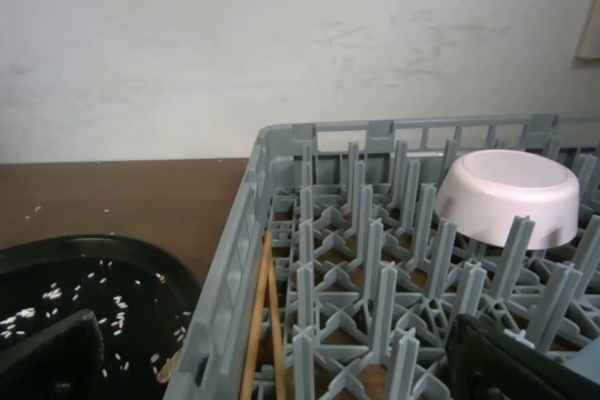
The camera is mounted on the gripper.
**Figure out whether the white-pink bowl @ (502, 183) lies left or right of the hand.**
Right

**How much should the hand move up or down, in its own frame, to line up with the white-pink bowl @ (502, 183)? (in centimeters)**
4.2 centimeters down

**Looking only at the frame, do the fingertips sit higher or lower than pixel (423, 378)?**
Higher

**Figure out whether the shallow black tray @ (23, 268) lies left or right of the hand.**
Left

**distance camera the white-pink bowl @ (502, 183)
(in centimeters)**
30.1 centimeters

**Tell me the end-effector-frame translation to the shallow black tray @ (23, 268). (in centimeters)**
27.8 centimeters to the left, 16.7 centimeters down, 25.9 centimeters forward

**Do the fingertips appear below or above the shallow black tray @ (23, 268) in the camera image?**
Below

